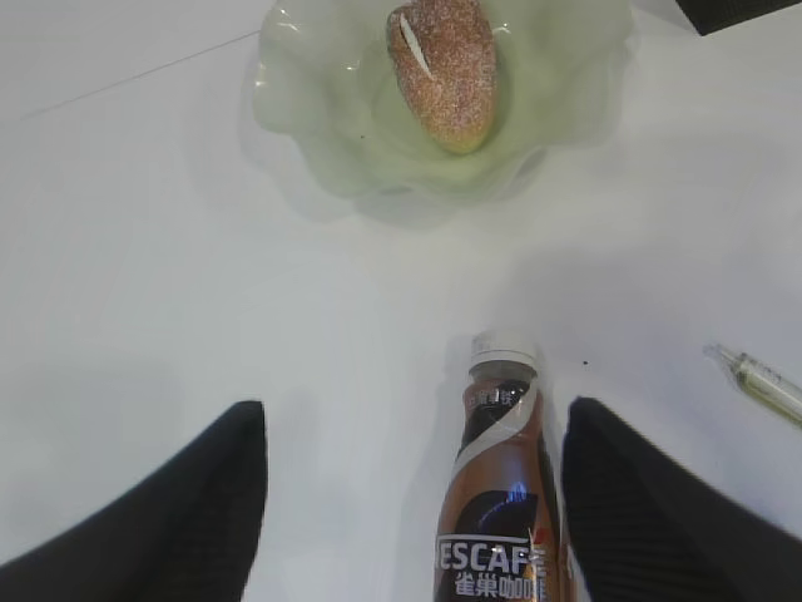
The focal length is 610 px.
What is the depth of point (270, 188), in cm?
40.2
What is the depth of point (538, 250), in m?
0.351
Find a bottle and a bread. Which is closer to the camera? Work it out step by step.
Bottle: pixel (496, 551), depth ~ 23.9 cm
Bread: pixel (441, 49), depth ~ 34.2 cm
Comparison: 23.9 < 34.2
Closer to the camera: bottle
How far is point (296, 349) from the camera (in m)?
0.351
